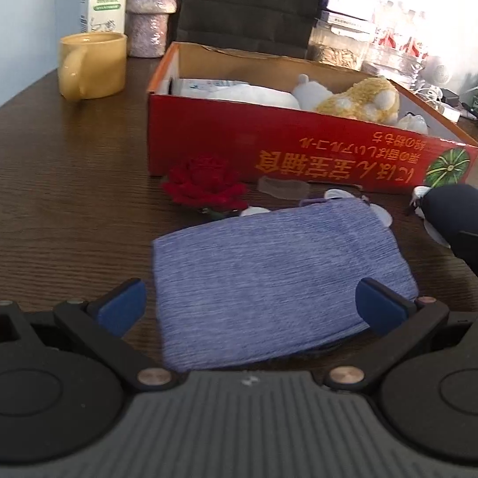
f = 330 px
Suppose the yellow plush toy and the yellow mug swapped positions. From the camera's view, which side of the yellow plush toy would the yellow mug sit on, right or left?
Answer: Right.
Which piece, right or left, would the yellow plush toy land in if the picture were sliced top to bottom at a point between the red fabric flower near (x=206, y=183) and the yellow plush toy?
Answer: Right.
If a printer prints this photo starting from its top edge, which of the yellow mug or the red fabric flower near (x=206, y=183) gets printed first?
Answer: The yellow mug.
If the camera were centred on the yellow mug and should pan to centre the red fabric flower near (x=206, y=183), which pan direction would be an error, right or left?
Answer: Left.
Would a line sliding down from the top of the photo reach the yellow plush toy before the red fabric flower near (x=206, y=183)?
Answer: Yes.
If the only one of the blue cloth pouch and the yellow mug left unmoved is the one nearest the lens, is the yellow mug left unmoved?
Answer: No.
